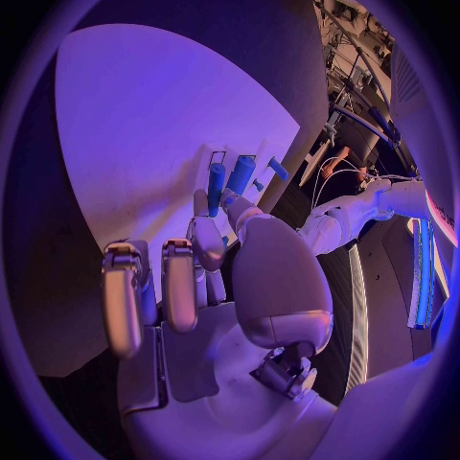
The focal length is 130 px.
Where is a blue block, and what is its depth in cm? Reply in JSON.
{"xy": [241, 172], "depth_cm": 14.1}
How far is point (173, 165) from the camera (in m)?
0.102
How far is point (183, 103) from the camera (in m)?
0.073
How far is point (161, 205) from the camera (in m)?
0.120
